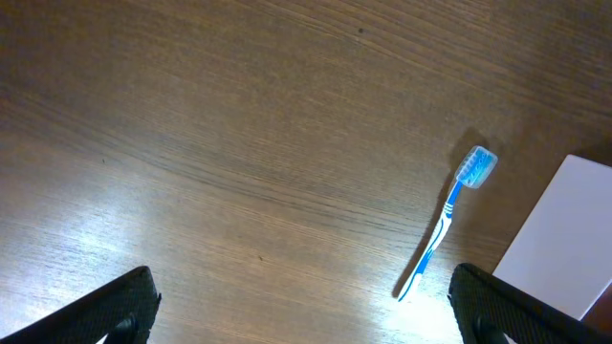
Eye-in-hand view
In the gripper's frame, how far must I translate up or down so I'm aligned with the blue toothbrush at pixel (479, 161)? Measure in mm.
It's 42 millimetres down.
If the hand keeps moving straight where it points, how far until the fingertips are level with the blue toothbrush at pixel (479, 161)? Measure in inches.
7.2 inches or so.
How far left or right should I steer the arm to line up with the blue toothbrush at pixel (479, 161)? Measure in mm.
155 millimetres to the right.
